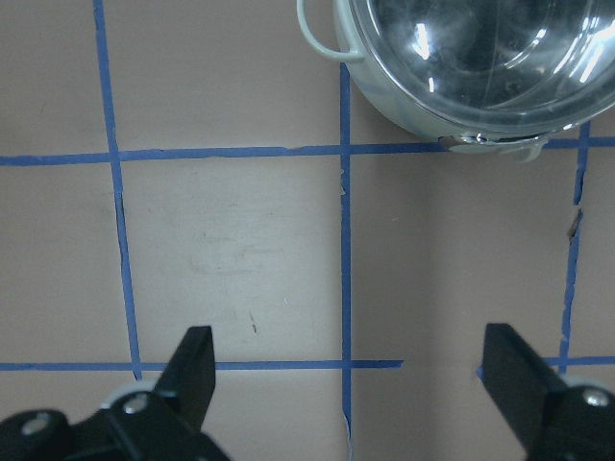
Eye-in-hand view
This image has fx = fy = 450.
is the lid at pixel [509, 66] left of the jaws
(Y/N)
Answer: N.
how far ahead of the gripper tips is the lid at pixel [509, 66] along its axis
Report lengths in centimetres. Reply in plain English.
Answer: In the gripper's forward direction, the gap from the tips to the lid at pixel [509, 66] measures 26.0 cm.
